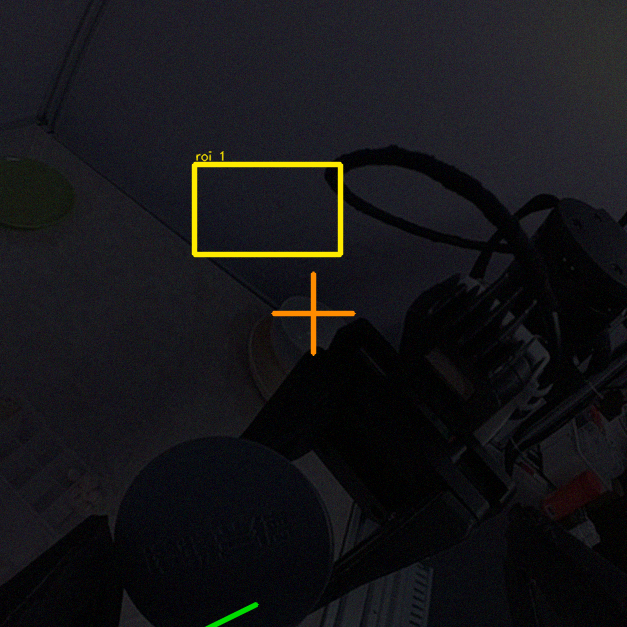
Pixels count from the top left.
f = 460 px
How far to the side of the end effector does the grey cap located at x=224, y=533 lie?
1.9 centimeters left

